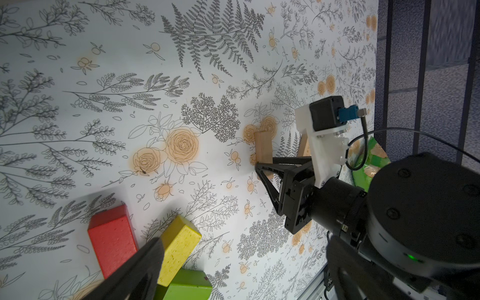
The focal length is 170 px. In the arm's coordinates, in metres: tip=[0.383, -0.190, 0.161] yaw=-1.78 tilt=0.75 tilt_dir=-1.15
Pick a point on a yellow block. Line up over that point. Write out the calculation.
Yellow block: pixel (180, 238)
Where the gripper would land: (174, 188)
Gap right in the image ≈ 0.000 m
Gap up in the image ≈ -0.046 m
Image right, in the arm's axes = (cos(yaw), sin(yaw)) = (cos(-1.78), sin(-1.78)) = (-0.208, -0.978)
Image up, in the arm's axes = (-sin(yaw), cos(yaw)) = (0.978, -0.208)
Move = gap right × image right + gap up × image up = 0.000 × (-0.208, -0.978) + (-0.046) × (0.978, -0.208) = (-0.045, 0.010) m
Target = tip + move = (0.383, -0.190) + (-0.045, 0.010) = (0.338, -0.180) m
Distance to move = √((-0.045)² + 0.010²) = 0.046 m
Lined up before the move (within 0.02 m)? 0.046 ≥ 0.02, so no
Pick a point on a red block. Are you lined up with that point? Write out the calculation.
Red block: pixel (110, 233)
Where the gripper would land: (174, 188)
Gap right in the image ≈ -0.062 m
Gap up in the image ≈ -0.022 m
Image right, in the arm's axes = (cos(yaw), sin(yaw)) = (cos(-1.78), sin(-1.78)) = (-0.208, -0.978)
Image up, in the arm's axes = (-sin(yaw), cos(yaw)) = (0.978, -0.208)
Move = gap right × image right + gap up × image up = -0.062 × (-0.208, -0.978) + (-0.022) × (0.978, -0.208) = (-0.009, 0.065) m
Target = tip + move = (0.383, -0.190) + (-0.009, 0.065) = (0.374, -0.125) m
Distance to move = √((-0.009)² + 0.065²) = 0.066 m
Lined up (within 0.02 m)? 0.066 ≥ 0.02, so no
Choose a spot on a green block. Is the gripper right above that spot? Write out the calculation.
Green block: pixel (190, 285)
Where the gripper would land: (174, 188)
Gap right in the image ≈ 0.010 m
Gap up in the image ≈ -0.107 m
Image right, in the arm's axes = (cos(yaw), sin(yaw)) = (cos(-1.78), sin(-1.78)) = (-0.208, -0.978)
Image up, in the arm's axes = (-sin(yaw), cos(yaw)) = (0.978, -0.208)
Move = gap right × image right + gap up × image up = 0.010 × (-0.208, -0.978) + (-0.107) × (0.978, -0.208) = (-0.107, 0.012) m
Target = tip + move = (0.383, -0.190) + (-0.107, 0.012) = (0.276, -0.178) m
Distance to move = √((-0.107)² + 0.012²) = 0.108 m
Lined up (within 0.02 m)? 0.108 ≥ 0.02, so no
